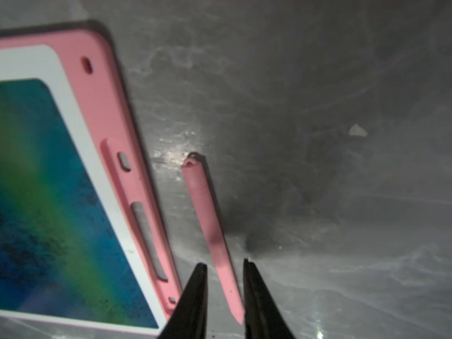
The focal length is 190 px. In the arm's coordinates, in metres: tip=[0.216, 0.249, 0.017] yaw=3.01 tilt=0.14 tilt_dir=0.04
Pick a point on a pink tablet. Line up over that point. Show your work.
Pink tablet: pixel (44, 256)
Where the gripper would land: (214, 276)
Gap right in the picture ≈ -0.110 m
Gap up in the picture ≈ -0.014 m, ignoring height (the point only appears above the landing spot because of the viewpoint)
Picture right, in the arm's axes = (cos(yaw), sin(yaw)) = (cos(3.01), sin(3.01)) = (-0.991, 0.131)
Picture up, in the arm's axes = (-sin(yaw), cos(yaw)) = (-0.131, -0.991)
Move = gap right × picture right + gap up × picture up = -0.110 × (-0.991, 0.131) + (-0.014) × (-0.131, -0.991) = (0.111, -0.001) m
New position = tip + move = (0.216, 0.249) + (0.111, -0.001) = (0.327, 0.248) m
Length of the move = √(0.111² + (-0.001)²) = 0.111 m
Lined up to begin with (within 0.02 m)? 0.111 ≥ 0.02, so no
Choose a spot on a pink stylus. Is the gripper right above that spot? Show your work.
Pink stylus: pixel (191, 168)
Where the gripper would land: (214, 276)
Gap right in the picture ≈ -0.011 m
Gap up in the picture ≈ 0.053 m
Picture right, in the arm's axes = (cos(yaw), sin(yaw)) = (cos(3.01), sin(3.01)) = (-0.991, 0.131)
Picture up, in the arm's axes = (-sin(yaw), cos(yaw)) = (-0.131, -0.991)
Move = gap right × picture right + gap up × picture up = -0.011 × (-0.991, 0.131) + 0.053 × (-0.131, -0.991) = (0.004, -0.054) m
New position = tip + move = (0.216, 0.249) + (0.004, -0.054) = (0.220, 0.195) m
Length of the move = √(0.004² + (-0.054)²) = 0.054 m
Lined up (within 0.02 m)? 0.054 ≥ 0.02, so no
